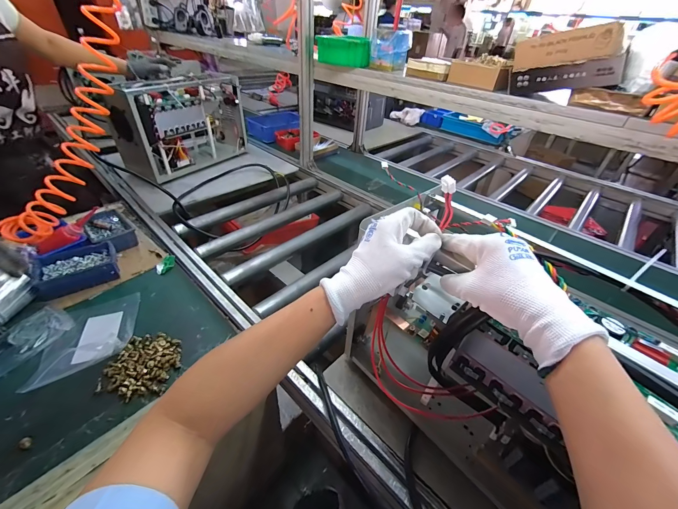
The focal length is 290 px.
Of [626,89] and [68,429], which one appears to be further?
[626,89]

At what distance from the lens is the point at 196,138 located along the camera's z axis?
4.360 ft

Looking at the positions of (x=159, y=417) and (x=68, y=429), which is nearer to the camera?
(x=159, y=417)

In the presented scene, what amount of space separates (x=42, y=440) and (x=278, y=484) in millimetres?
643

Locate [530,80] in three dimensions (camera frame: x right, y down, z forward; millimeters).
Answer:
(433, -394, 659)

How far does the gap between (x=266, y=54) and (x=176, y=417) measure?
169.7cm

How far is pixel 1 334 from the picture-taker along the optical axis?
554 mm

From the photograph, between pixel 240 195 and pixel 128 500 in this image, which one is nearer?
pixel 128 500

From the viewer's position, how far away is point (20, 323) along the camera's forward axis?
57.7 cm

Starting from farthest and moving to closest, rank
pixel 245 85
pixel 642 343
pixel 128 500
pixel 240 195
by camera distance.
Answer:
pixel 245 85 > pixel 240 195 > pixel 642 343 > pixel 128 500

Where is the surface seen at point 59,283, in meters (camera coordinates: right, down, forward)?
(-0.599, 0.062, 0.625)

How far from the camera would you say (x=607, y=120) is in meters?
0.59

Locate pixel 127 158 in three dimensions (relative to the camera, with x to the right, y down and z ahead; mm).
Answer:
(-783, -354, 1077)

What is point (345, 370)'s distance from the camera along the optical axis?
0.55 m

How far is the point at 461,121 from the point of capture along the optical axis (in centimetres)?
179.2

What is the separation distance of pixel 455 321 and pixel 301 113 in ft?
3.54

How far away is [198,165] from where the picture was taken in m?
1.21

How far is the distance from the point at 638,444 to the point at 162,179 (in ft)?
4.28

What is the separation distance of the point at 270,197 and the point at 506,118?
2.575ft

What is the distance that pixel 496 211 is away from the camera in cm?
110.7

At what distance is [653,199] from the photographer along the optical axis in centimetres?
125.5

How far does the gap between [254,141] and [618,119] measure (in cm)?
127.4

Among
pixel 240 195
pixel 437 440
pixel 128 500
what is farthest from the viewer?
pixel 240 195
